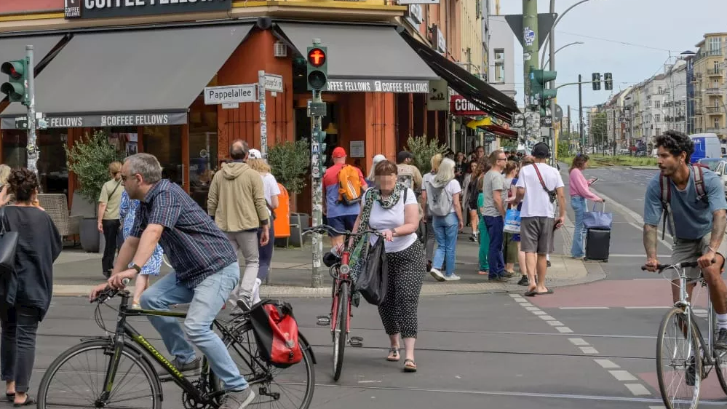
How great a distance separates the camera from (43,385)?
5.43 meters

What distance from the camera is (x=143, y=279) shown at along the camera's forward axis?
1178 centimetres

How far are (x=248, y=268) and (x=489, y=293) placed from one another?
3.68 meters

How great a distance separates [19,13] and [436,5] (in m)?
12.5

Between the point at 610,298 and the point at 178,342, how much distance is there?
8.06 meters

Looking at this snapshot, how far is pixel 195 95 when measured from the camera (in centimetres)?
1903

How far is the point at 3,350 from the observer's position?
284 inches

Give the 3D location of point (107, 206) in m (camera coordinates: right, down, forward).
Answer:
(-3.53, 0.02, 14.57)

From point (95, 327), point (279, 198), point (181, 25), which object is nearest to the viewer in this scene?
point (95, 327)

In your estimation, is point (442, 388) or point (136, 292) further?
point (136, 292)

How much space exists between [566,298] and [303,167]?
806 centimetres

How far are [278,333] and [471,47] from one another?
1693 inches

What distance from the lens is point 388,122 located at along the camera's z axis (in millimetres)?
21516

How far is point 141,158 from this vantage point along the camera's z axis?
5908 mm

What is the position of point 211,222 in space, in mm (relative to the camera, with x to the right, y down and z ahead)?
(-860, 101, 5962)

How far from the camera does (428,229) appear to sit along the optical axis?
15761 mm

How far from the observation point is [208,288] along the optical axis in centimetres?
588

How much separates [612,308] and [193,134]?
11584 millimetres

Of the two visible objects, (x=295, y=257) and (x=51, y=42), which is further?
(x=51, y=42)

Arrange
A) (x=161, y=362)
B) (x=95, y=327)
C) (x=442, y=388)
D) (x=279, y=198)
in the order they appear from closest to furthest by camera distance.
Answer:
1. (x=161, y=362)
2. (x=442, y=388)
3. (x=95, y=327)
4. (x=279, y=198)

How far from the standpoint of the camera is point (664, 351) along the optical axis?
622 cm

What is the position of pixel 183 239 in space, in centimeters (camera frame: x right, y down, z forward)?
(-100, 20, 586)

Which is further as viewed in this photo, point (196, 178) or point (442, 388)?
point (196, 178)
